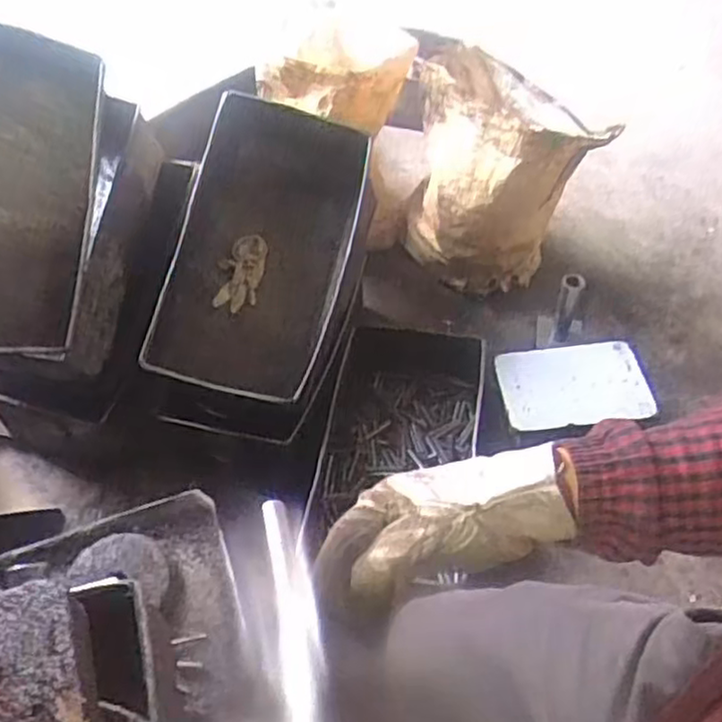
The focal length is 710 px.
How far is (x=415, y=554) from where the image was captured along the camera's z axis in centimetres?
44.3

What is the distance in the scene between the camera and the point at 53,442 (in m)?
1.612

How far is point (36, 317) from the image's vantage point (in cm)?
155.8

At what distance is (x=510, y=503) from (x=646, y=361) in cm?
151.2

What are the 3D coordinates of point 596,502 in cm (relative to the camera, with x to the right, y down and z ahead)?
(15.9, 9.6, 48.0)

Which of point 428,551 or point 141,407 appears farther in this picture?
point 141,407

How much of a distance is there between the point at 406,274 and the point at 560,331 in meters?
0.467

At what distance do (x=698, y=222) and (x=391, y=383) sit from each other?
1182 millimetres

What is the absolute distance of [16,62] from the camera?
1.415 metres

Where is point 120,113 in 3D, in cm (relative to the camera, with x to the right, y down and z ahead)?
(-52.6, -54.1, 155.5)

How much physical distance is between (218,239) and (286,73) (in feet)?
1.403

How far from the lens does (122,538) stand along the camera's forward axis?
1.037 m

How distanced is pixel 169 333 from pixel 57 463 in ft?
1.394

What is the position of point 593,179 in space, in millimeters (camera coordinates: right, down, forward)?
(734, -573, 2247)

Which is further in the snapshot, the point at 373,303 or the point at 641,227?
the point at 641,227

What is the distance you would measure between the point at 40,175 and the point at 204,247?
37.3cm

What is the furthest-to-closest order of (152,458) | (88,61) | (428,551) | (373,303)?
(373,303) > (152,458) > (88,61) > (428,551)

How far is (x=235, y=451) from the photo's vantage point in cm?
159.5

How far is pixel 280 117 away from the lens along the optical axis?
56.69 inches

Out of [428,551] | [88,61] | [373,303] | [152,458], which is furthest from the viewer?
[373,303]

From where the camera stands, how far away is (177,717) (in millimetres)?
890

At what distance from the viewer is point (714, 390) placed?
178.5cm

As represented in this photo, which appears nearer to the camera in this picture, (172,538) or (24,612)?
(24,612)
